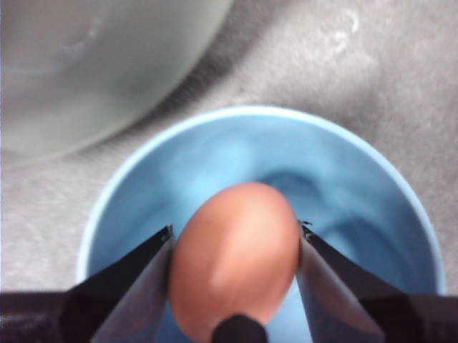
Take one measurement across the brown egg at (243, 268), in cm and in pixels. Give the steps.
Actual span ≈ 4.0 cm
Opposite edges: (179, 237), (286, 290)
Span in pixels = √((286 − 179)² + (290 − 237)²) = 119 px
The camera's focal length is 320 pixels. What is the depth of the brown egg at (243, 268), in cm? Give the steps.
Distance from the camera = focal length × actual span / span in pixels = 320 × 4.0 / 119 = 10.8 cm
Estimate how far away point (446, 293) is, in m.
0.149
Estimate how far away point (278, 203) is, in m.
0.115
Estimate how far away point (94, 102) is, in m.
0.128
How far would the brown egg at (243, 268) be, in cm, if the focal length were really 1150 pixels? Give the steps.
Distance from the camera = focal length × actual span / span in pixels = 1150 × 4.0 / 119 = 38.7 cm
